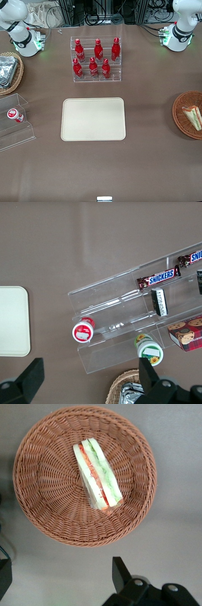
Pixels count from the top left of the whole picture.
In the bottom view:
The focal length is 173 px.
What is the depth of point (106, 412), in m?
0.302
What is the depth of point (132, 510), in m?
0.377
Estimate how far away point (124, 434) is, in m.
0.323
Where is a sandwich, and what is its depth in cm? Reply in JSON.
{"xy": [97, 475], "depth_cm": 30.3}
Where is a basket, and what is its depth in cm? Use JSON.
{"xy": [45, 486], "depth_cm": 40.1}
